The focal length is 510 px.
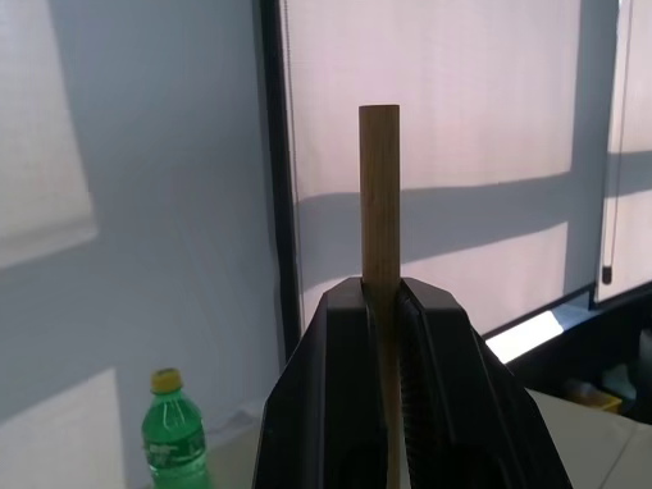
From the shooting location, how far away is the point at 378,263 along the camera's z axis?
9.6cm

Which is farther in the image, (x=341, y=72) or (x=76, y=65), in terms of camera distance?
(x=341, y=72)

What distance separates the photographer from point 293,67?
0.910 metres

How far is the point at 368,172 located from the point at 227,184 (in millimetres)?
791

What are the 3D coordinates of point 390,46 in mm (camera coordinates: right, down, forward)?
(130, -402, 1031)

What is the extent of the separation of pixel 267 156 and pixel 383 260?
0.844m

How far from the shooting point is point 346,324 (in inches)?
2.93

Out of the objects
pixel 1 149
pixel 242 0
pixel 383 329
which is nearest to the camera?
pixel 383 329

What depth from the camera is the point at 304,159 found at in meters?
0.960

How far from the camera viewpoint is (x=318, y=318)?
0.257 feet

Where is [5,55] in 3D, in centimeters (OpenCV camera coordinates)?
(-39.4, -23.3, 62.7)

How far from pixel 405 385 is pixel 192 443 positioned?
1.557ft

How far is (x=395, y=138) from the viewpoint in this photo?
9.8 cm

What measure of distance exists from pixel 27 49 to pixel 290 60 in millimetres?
416

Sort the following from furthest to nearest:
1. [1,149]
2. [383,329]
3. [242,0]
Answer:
[242,0] > [1,149] > [383,329]

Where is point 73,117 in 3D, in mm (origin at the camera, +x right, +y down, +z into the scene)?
(-340, -172, 687)

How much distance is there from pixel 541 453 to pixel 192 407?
50.1 centimetres

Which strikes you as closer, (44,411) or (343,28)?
(44,411)

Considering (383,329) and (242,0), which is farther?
(242,0)

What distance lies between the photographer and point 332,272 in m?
1.058

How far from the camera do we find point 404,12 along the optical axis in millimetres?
1038

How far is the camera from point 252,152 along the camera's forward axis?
89.3 cm

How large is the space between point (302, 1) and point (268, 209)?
37.2cm
